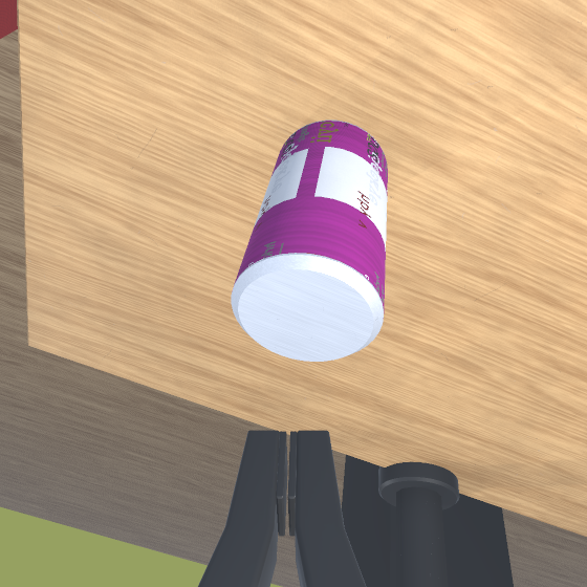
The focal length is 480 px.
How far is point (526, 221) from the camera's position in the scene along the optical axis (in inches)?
11.49

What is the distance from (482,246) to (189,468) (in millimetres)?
2723

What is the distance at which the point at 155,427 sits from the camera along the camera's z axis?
242.4cm

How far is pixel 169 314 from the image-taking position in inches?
16.15

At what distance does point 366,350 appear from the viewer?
1.325ft

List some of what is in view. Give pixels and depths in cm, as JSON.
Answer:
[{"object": "can", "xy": [318, 247], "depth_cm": 18.5}]

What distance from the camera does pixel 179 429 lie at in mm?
2400

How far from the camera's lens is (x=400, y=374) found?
1.378 feet

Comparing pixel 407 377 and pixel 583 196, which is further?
pixel 407 377

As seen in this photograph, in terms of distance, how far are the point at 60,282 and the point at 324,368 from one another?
0.786 feet

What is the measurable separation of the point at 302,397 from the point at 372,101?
301 mm

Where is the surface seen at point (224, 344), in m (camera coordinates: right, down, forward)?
(-0.062, 0.046, 0.428)

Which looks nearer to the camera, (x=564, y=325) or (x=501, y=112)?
(x=501, y=112)

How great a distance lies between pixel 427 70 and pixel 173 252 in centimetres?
21.2

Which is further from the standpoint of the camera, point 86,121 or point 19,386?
point 19,386

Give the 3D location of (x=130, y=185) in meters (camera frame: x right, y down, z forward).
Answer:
(-0.109, -0.073, 0.318)

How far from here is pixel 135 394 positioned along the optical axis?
221.9 cm

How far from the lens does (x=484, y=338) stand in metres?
0.371
